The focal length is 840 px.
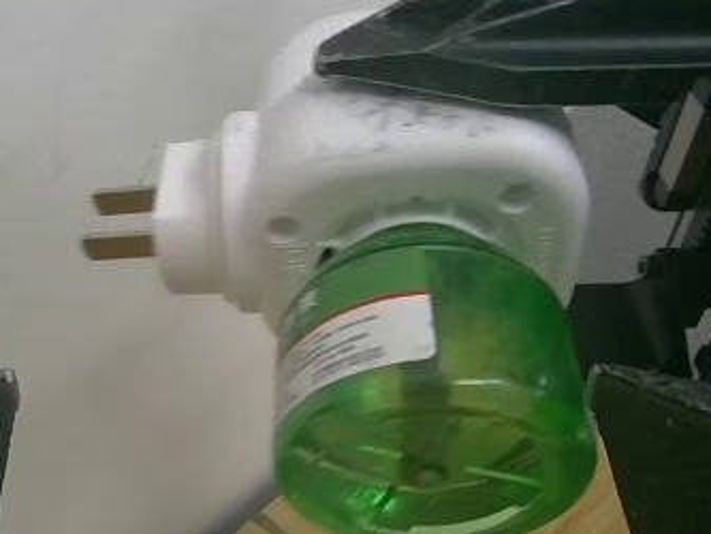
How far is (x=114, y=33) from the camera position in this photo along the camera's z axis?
201 millimetres

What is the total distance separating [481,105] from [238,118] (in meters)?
0.04

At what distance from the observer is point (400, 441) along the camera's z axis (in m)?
0.11

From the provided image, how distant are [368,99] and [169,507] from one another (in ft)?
0.82

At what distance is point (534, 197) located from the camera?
4.77 inches

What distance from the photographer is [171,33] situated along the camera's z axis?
0.717 feet

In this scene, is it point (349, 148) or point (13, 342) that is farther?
point (13, 342)

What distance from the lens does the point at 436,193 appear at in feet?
0.39

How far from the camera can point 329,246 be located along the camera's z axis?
124 millimetres

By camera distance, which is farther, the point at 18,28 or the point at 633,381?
the point at 18,28

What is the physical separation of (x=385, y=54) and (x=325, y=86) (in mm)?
12

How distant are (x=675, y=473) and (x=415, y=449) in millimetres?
31

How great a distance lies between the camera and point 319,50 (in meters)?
0.12

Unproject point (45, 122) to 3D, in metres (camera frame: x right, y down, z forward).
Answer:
(-0.073, -0.034, 0.192)

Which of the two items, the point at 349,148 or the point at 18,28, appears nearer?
the point at 349,148

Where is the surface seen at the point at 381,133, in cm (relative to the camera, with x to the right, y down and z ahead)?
(0.3, -1.8, 11.8)

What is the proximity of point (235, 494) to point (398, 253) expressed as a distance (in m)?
0.29

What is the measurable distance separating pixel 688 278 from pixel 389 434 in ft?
0.30

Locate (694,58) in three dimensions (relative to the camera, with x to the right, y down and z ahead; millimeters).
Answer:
(45, -28, 122)

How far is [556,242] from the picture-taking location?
0.13 meters

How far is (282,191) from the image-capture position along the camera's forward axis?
0.389 feet
